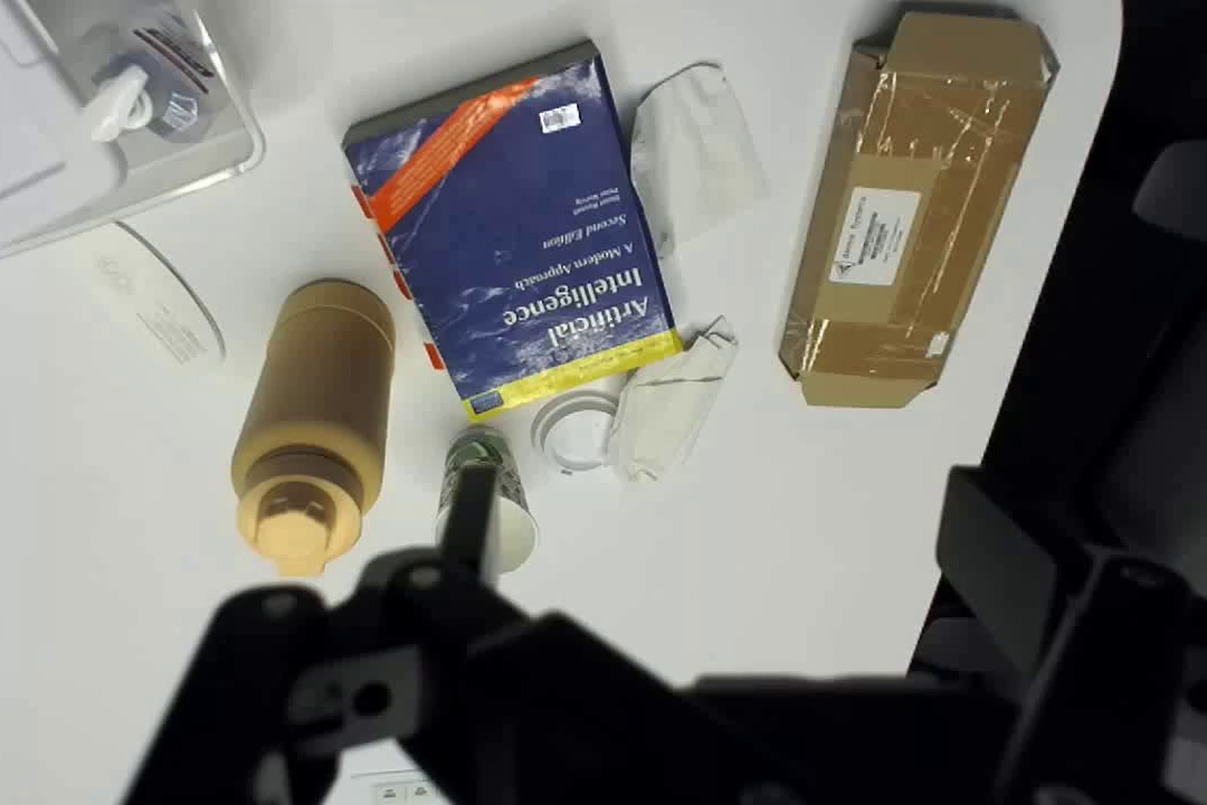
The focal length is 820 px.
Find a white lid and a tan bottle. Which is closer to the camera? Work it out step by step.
White lid: pixel (573, 423), depth: about 73.5 cm
Tan bottle: pixel (311, 445), depth: about 48.1 cm
Compare the depths: 48.1 < 73.5
Answer: tan bottle
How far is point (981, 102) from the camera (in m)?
0.57
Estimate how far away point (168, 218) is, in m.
0.60
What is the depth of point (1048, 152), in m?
0.66
